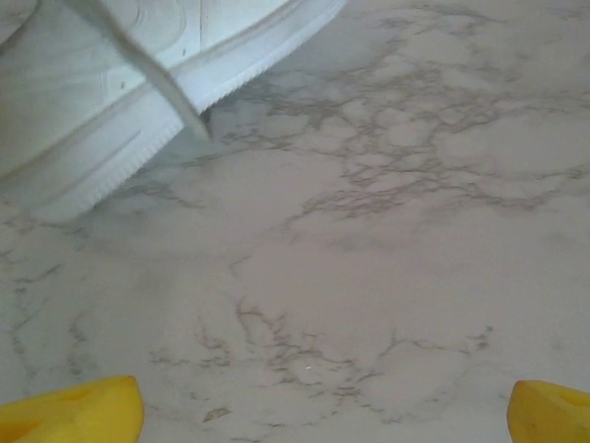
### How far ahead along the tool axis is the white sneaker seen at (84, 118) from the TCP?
Around 155 mm

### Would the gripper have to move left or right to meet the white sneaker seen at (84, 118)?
Left

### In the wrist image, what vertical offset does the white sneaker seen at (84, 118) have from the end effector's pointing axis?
Up 45 mm

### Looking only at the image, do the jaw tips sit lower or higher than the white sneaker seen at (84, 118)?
Lower

